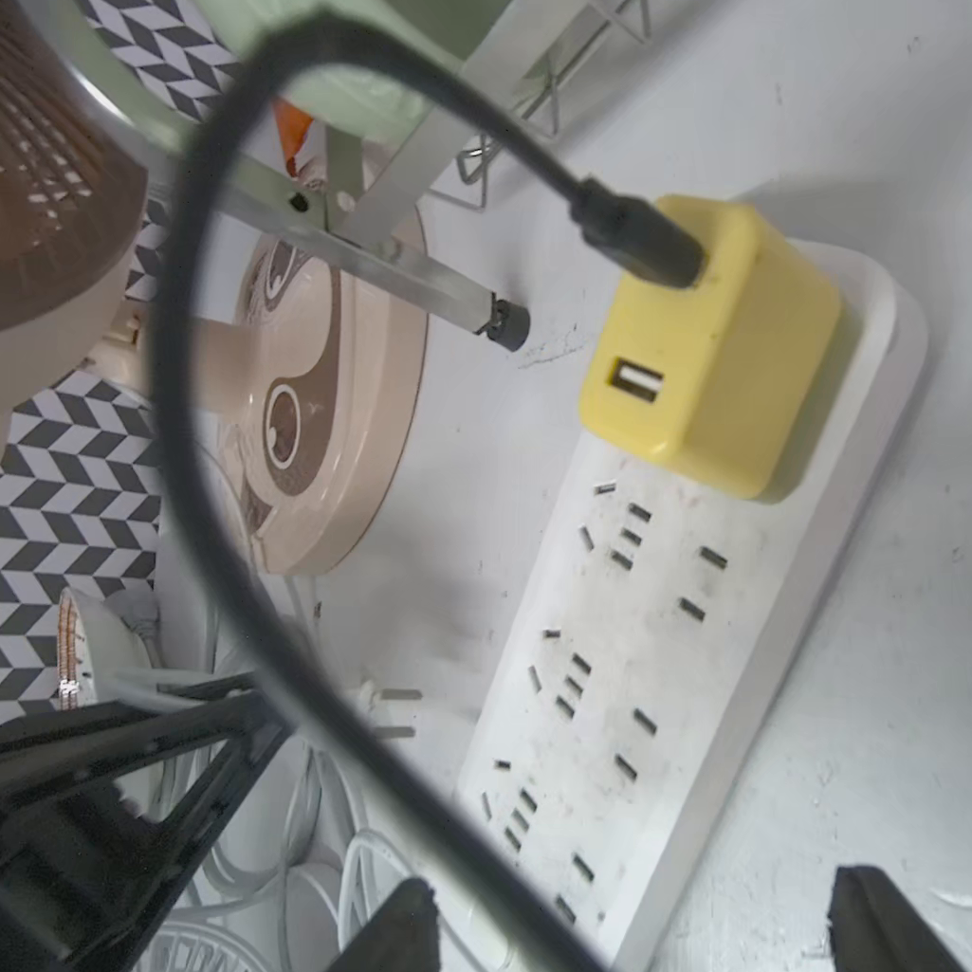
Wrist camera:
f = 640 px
After exchanging the two side halves of this picture, would the right half contain the power strip?
Answer: No.
Would the lens need a shorter focus distance for the yellow adapter than for the power strip?
Answer: Yes.
A laser rangefinder at the camera fires one pulse that strikes both the power strip and the yellow adapter. Does the reflection off the power strip come back later?
Answer: Yes.
Suppose the yellow adapter gets flicked horizontally so it leaves the picture as soon as possible. Does it go left or right?
Answer: Right.
Taking the top-left corner as the origin, which would have the maximum y pixel coordinate, the power strip or the yellow adapter?
Answer: The power strip.
If this photo were rotated 90 degrees clockwise, would the yellow adapter end up nearer the top or bottom?
Answer: Bottom.
